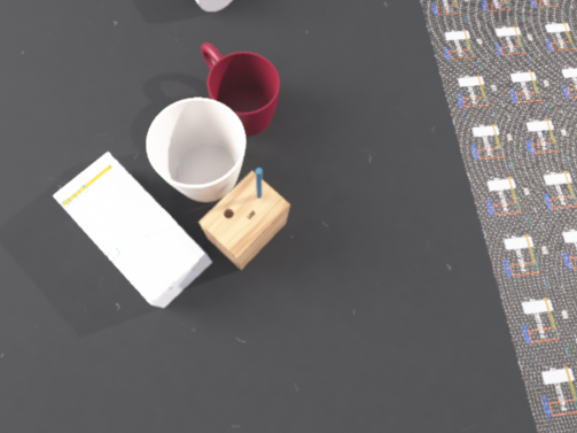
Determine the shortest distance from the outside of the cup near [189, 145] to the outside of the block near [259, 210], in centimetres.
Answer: 1.0
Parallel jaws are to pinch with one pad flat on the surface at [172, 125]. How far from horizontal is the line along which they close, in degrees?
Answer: 8
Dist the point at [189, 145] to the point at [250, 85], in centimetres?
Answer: 9.9
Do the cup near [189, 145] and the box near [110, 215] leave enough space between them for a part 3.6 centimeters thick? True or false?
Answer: false
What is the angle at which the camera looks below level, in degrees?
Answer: 74
